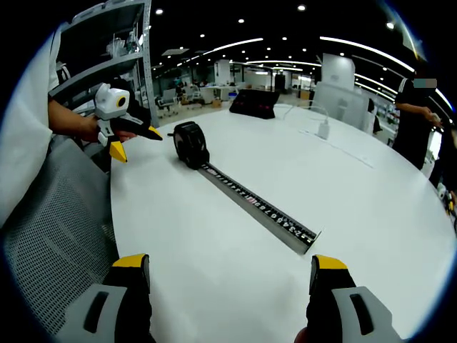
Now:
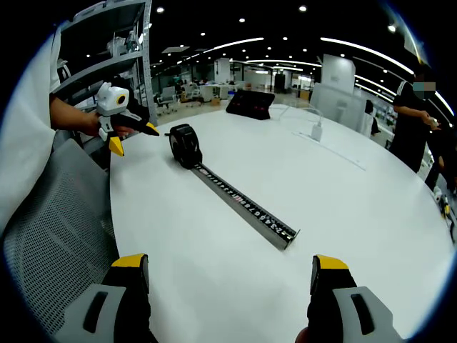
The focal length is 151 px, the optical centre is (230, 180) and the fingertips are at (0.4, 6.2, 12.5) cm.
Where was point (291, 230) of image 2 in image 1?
[311, 232]
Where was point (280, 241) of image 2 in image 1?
[299, 244]
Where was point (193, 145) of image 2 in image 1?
[200, 143]
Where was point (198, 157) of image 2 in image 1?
[205, 157]
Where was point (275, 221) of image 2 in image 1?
[293, 224]
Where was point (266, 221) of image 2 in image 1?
[284, 224]
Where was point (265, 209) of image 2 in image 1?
[282, 211]
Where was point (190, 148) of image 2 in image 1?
[196, 146]
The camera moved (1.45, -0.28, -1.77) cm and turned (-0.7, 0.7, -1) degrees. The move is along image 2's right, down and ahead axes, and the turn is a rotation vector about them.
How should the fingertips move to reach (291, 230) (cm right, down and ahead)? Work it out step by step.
Match in image 1: (311, 232)
Lens distortion: too large to triangulate
Depth: about 17.8 cm
Right of the camera: about 8.0 cm
Down from the camera: about 6.4 cm
Offset = (right, down, depth) - fingertips = (8.0, 6.4, 17.8) - (0.4, 6.2, 12.5) = (7.6, 0.2, 5.3) cm
Would closing now pinch that exact spot? no
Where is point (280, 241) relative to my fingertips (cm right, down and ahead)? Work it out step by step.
Match in image 1: (299, 244)
Lens distortion: too large to triangulate
Depth: about 17.3 cm
Right of the camera: about 6.3 cm
Down from the camera: about 7.6 cm
Offset = (right, down, depth) - fingertips = (6.3, 7.6, 17.3) - (0.4, 6.2, 12.5) = (5.9, 1.4, 4.8) cm
Would closing now pinch that exact spot? no
